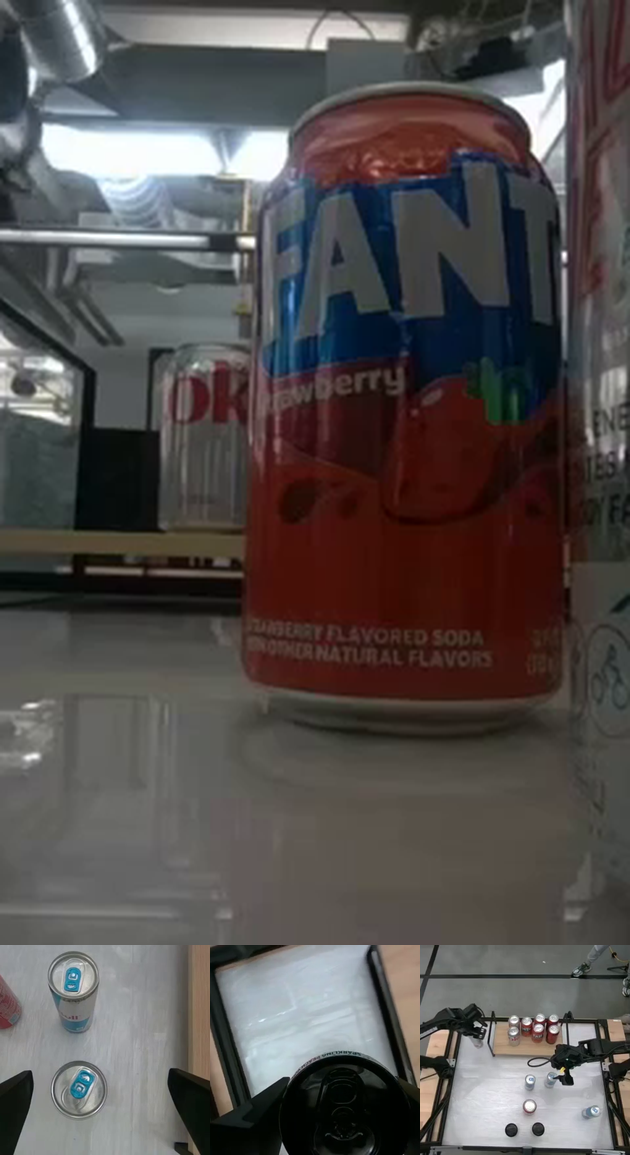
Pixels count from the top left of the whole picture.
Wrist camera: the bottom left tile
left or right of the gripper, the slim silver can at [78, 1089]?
left
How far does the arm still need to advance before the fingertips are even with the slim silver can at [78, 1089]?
5 centimeters
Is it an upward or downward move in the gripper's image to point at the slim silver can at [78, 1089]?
down
